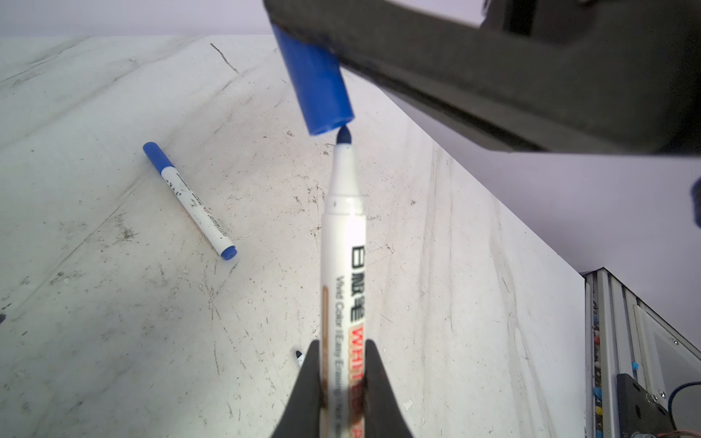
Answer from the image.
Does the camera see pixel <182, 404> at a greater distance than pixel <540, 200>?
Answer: nope
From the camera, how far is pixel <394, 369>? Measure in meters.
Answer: roughly 0.230 m
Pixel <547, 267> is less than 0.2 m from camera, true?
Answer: nope
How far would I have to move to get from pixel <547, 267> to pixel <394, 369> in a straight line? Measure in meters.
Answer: roughly 0.350 m
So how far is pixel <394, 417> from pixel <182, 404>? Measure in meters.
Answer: roughly 0.175 m
